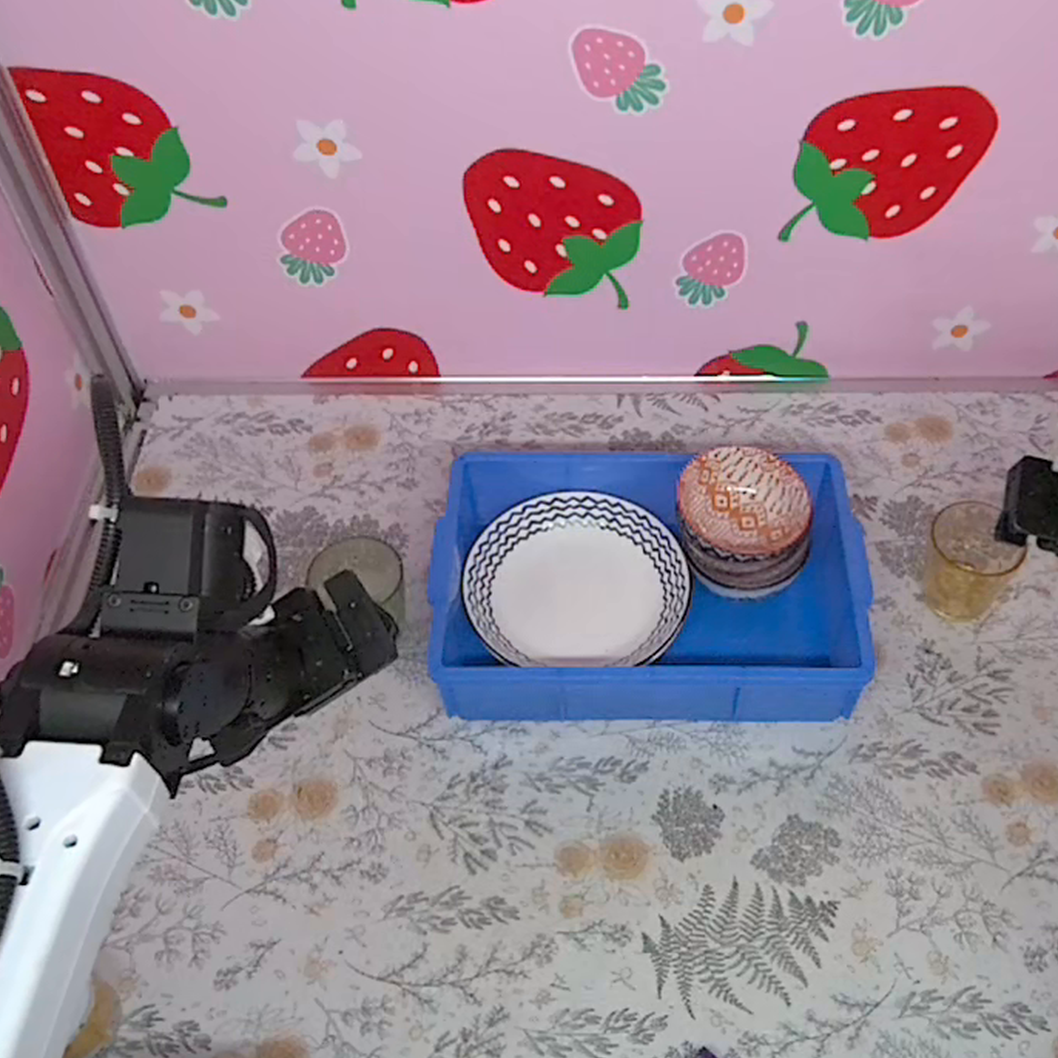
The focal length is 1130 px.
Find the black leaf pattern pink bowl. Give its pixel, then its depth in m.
(753, 588), 0.994 m
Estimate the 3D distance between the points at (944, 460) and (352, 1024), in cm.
77.5
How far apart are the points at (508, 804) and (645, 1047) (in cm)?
21.7
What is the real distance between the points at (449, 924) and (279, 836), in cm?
16.3
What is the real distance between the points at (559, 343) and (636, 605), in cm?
35.0
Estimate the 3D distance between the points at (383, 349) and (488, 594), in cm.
36.6
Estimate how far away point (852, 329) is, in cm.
123.2
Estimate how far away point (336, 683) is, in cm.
67.5
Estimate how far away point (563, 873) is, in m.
0.902
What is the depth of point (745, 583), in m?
0.986
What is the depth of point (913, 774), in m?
0.952
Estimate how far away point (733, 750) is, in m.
0.970
